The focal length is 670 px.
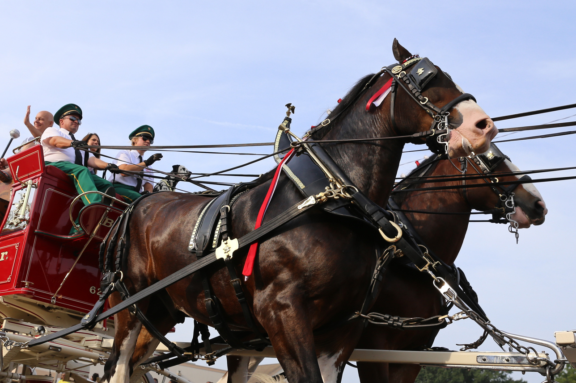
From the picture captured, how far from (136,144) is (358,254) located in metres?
4.62

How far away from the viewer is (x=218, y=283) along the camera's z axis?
4.76m

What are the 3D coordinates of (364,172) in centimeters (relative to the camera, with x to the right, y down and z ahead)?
(50, -12, 450)

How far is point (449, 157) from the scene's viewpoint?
4364mm

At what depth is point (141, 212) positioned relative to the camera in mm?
6160

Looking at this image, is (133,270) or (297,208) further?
(133,270)

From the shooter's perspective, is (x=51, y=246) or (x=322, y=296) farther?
(x=51, y=246)

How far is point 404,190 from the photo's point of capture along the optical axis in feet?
19.9

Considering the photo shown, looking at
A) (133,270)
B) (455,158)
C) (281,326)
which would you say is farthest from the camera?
(133,270)

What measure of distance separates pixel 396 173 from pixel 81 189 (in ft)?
11.5

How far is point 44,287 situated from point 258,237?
320 centimetres

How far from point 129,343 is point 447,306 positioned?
2.75 metres

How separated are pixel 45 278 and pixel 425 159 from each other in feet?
12.8

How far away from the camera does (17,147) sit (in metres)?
7.39

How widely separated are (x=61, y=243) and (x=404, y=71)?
3975 mm

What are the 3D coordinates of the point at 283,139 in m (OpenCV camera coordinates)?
(-0.03, -0.40, 5.22)

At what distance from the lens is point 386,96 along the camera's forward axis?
4645 mm

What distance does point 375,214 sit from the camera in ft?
13.9

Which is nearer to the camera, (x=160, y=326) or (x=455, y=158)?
(x=455, y=158)

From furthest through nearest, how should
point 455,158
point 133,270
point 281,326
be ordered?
point 133,270 > point 455,158 > point 281,326

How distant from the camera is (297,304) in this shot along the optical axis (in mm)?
4084

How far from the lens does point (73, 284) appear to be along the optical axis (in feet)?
22.4

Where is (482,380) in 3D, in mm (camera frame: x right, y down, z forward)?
(19200, 18770, 67260)
